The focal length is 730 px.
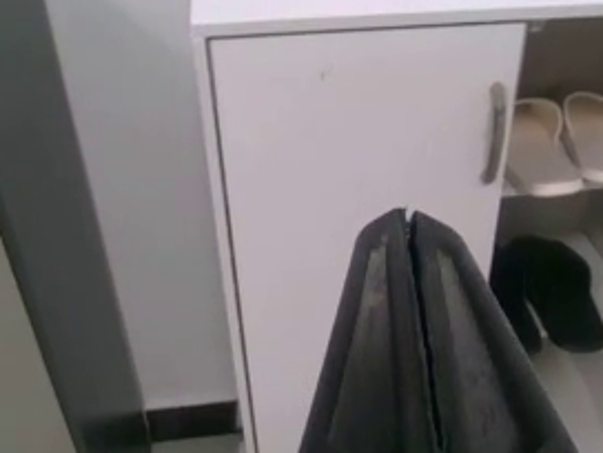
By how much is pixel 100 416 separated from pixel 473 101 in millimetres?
551

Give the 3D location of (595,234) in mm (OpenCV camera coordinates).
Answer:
(398, 10, 979)

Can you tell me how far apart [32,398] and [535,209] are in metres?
0.67

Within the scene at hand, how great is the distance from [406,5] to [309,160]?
14.0 cm

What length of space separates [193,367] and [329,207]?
1.794ft

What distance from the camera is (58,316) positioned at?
0.72m

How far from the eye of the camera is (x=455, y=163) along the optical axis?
24.21 inches

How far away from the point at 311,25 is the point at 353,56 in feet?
0.13

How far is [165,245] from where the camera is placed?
96.2cm

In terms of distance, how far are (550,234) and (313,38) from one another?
0.60m

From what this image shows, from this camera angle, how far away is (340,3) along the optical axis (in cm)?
55.4

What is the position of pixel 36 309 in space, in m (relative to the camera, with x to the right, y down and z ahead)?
(-0.232, 0.074, 0.665)

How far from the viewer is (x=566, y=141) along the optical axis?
0.77 meters

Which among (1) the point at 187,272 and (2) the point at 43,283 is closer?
(2) the point at 43,283

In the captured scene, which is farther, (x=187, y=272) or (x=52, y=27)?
(x=187, y=272)

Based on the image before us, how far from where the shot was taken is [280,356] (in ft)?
2.35

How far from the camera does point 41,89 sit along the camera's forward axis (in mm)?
737

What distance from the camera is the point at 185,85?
0.84 meters

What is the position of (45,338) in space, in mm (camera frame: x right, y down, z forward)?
(-232, 102, 686)

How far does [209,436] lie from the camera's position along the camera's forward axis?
1155 millimetres
